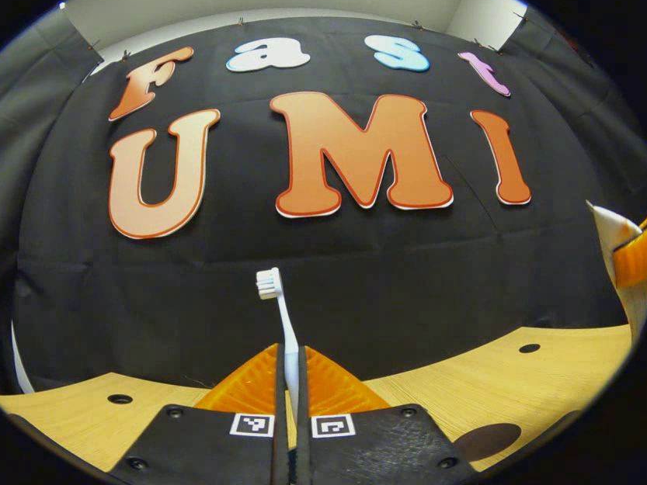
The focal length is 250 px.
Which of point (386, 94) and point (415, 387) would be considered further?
point (386, 94)

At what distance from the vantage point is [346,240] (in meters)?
0.49

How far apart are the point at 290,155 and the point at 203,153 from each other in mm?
200

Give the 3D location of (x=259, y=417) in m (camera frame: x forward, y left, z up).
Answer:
(0.062, 0.019, -0.068)

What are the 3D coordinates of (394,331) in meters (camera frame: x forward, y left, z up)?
(0.469, -0.150, -0.207)

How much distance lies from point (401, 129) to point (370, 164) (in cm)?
15.3

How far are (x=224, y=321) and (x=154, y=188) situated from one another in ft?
1.22

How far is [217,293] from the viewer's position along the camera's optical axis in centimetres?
44.7

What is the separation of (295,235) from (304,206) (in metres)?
0.07

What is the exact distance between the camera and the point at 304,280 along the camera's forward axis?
46.9 cm

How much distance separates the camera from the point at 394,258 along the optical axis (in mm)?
491

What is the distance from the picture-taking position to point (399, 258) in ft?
1.61

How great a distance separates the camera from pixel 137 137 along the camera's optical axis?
1.528 ft

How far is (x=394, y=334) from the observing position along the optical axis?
469 mm

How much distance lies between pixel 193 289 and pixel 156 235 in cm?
15.8

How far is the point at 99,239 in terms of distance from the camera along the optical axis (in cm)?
42.7

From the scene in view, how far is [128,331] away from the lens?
40.8 centimetres

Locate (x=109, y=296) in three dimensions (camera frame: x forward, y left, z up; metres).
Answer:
(0.412, 0.497, -0.154)

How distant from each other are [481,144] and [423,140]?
0.21 metres
